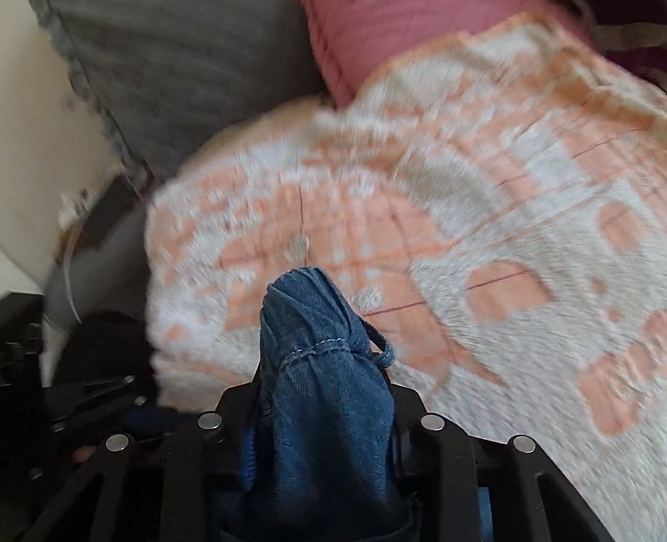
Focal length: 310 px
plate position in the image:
not in the image
pants visible:
true
pixel of the pink pillow:
(x=394, y=25)
